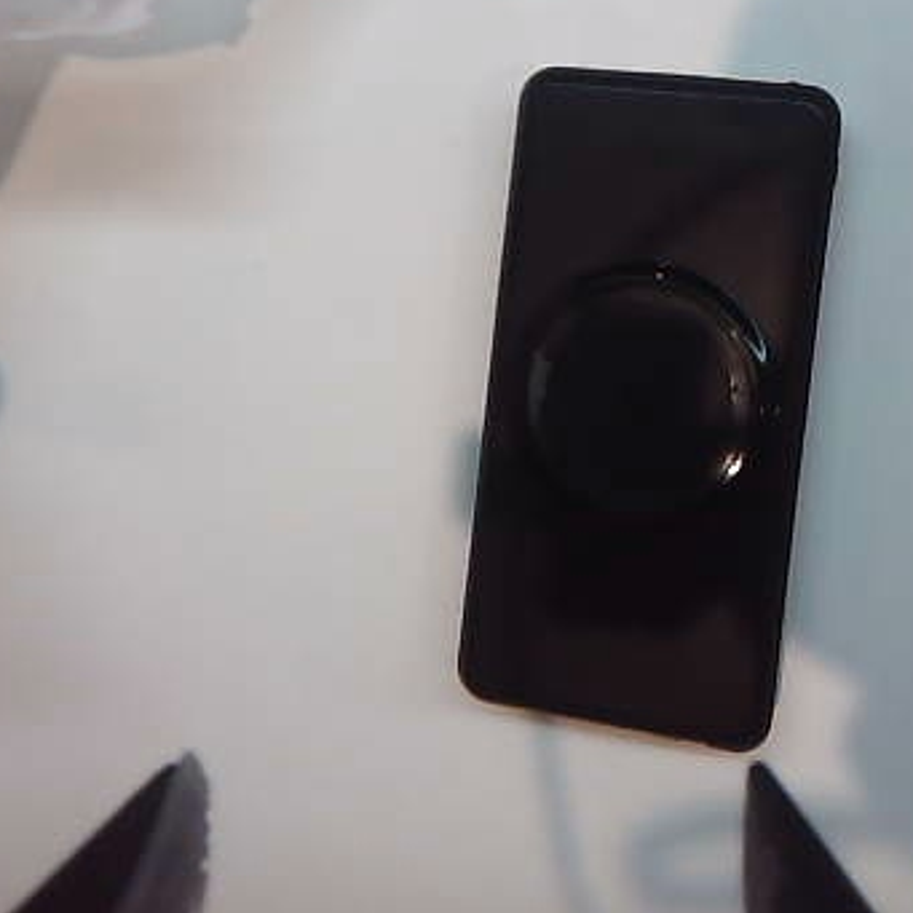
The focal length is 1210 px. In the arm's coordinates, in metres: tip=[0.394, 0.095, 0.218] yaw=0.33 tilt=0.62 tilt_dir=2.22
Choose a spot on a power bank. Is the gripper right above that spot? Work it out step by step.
Power bank: at (649, 402)
Where the gripper would land: (721, 517)
Gap right in the image ≈ -0.015 m
Gap up in the image ≈ 0.024 m
Image right, in the arm's axes = (cos(yaw), sin(yaw)) = (cos(0.33), sin(0.33)) = (0.946, 0.324)
Image up, in the arm's axes = (-sin(yaw), cos(yaw)) = (-0.324, 0.946)
Move = gap right · image right + gap up · image up = -0.015 · (0.946, 0.324) + 0.024 · (-0.324, 0.946) = (-0.022, 0.018) m
Target = tip + move = (0.394, 0.095) + (-0.022, 0.018) = (0.372, 0.113) m
Length of the move = √((-0.022)² + 0.018²) = 0.028 m
Lined up (within 0.02 m)? 0.028 ≥ 0.02, so no
